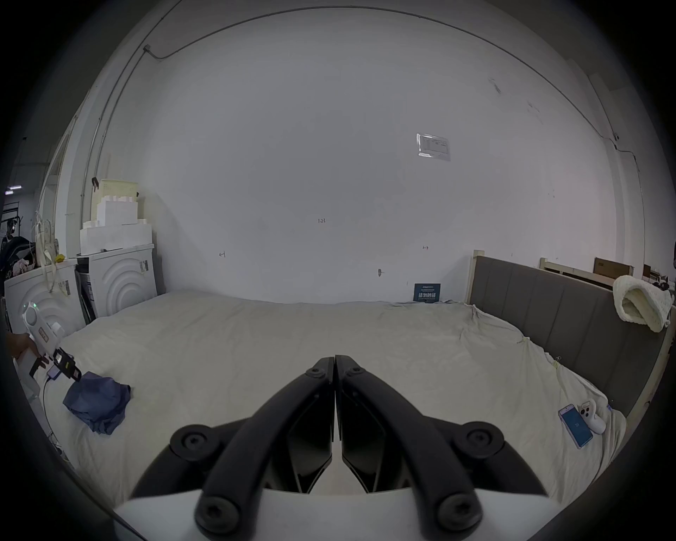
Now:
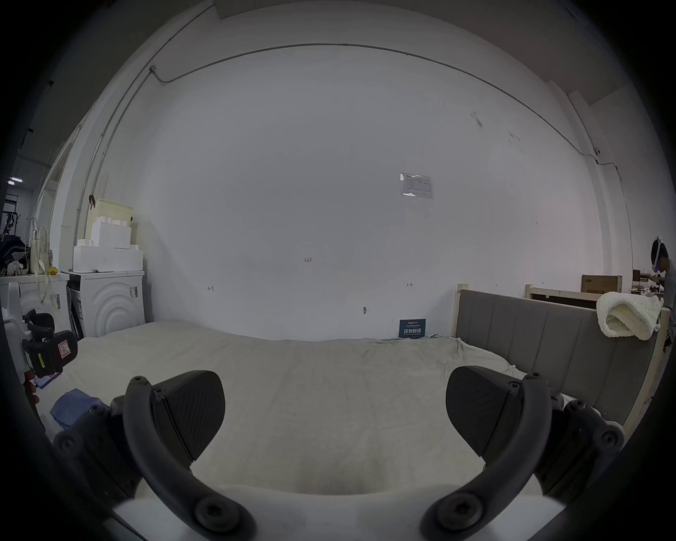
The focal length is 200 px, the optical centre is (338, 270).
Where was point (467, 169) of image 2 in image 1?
[484, 135]
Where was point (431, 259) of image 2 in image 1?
[447, 222]
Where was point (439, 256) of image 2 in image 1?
[456, 220]
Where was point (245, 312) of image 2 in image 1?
[258, 276]
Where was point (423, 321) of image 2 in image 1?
[437, 286]
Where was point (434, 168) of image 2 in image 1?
[451, 130]
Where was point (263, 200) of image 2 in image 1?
[273, 162]
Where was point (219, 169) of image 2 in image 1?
[225, 134]
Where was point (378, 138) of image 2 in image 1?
[392, 98]
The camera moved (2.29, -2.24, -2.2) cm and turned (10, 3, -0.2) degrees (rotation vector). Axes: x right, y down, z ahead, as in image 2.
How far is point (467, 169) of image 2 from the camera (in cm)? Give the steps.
Same point in image 1: (484, 135)
Lens distortion: too large to triangulate
Depth by eye ≈ 117.9 cm
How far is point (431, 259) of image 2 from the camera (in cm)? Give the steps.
Same point in image 1: (447, 222)
Lens distortion: too large to triangulate
Depth by eye ≈ 117.6 cm
